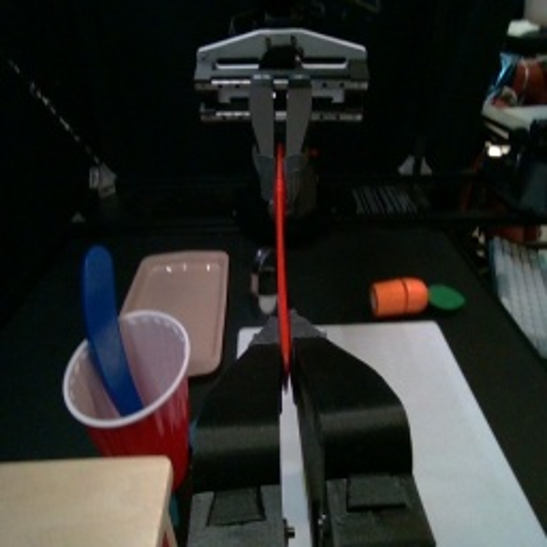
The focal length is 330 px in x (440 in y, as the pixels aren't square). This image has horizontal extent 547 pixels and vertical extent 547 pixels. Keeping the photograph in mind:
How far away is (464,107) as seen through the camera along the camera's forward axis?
72.3 centimetres

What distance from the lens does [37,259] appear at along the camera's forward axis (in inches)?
20.91

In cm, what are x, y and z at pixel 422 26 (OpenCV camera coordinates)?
(31.2, -39.5, 69.2)

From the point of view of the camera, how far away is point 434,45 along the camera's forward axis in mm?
689

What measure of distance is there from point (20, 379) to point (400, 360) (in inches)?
16.83

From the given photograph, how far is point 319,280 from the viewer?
48.3 cm

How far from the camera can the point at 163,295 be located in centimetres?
45.4

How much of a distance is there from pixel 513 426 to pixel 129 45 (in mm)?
834

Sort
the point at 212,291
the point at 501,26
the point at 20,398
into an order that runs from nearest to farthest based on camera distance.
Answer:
the point at 20,398
the point at 212,291
the point at 501,26

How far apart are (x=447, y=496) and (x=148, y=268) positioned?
431mm

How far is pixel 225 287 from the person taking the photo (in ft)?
1.491

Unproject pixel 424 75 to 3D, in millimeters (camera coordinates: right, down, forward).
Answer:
(328, -329, 720)

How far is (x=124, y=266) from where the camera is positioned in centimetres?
52.0

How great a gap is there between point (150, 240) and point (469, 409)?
504mm

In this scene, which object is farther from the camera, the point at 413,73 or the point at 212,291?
the point at 413,73

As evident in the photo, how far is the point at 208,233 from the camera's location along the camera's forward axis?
585 millimetres

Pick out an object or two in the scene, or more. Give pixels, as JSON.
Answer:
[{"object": "blue knife", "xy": [101, 321]}]
